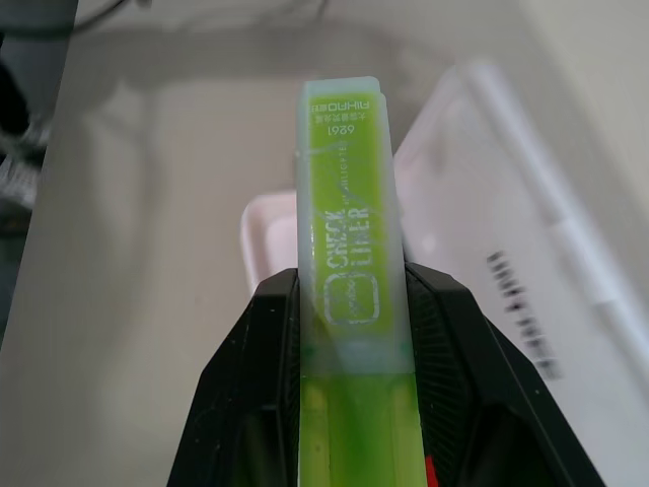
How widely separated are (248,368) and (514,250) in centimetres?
14.5

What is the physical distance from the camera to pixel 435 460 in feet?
0.234

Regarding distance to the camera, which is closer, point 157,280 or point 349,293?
point 349,293

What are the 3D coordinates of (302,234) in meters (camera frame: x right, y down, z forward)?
(-0.004, -0.002, 0.095)

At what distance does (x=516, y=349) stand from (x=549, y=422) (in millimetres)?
11

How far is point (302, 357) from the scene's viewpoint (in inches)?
3.33

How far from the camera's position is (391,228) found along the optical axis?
9.4 centimetres

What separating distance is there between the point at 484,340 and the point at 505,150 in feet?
0.410

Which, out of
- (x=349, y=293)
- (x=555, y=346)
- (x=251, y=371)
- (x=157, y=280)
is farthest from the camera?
(x=157, y=280)

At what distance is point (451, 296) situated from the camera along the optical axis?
0.074 meters

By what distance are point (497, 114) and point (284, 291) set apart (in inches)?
5.38

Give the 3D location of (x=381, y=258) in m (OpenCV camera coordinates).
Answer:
(0.014, 0.003, 0.090)

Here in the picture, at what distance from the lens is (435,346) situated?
0.234 ft

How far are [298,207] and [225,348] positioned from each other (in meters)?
0.042

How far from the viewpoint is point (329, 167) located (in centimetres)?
9.9

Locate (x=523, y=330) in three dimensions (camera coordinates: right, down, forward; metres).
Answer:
(0.089, 0.038, 0.174)

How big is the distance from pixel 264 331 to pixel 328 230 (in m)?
0.032

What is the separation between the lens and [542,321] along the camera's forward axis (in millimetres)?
164

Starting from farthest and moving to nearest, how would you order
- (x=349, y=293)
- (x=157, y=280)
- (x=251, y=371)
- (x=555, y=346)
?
1. (x=157, y=280)
2. (x=555, y=346)
3. (x=349, y=293)
4. (x=251, y=371)

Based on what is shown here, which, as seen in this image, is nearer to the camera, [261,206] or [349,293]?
[349,293]

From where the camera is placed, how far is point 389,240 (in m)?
0.092

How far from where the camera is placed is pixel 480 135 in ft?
0.587
